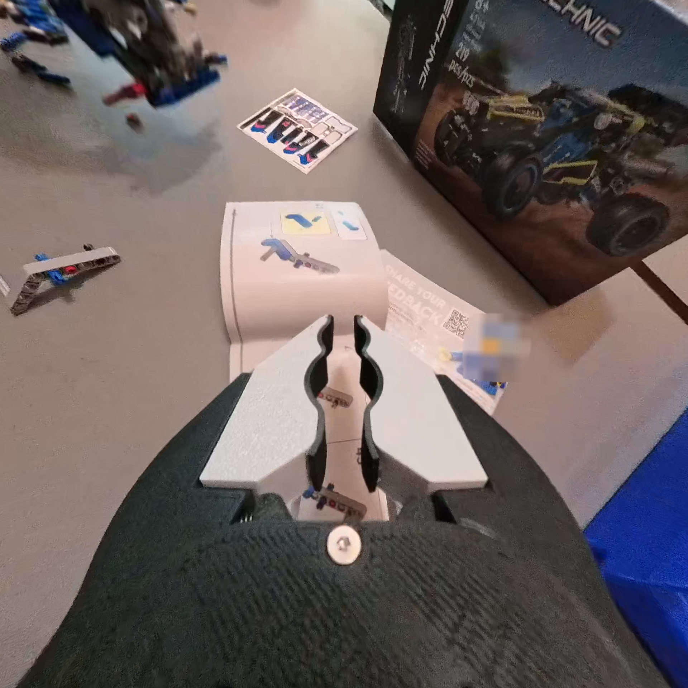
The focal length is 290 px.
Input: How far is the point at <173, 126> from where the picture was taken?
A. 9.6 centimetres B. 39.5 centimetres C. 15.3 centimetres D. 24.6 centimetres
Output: D
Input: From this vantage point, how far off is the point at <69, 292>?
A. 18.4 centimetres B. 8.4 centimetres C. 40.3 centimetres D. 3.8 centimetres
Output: A
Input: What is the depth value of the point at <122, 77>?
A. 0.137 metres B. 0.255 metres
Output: B
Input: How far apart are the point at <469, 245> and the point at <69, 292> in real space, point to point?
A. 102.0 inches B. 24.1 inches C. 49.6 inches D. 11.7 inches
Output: D
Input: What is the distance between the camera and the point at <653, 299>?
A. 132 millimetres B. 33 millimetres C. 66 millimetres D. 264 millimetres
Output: D
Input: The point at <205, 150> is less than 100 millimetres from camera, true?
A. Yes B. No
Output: B
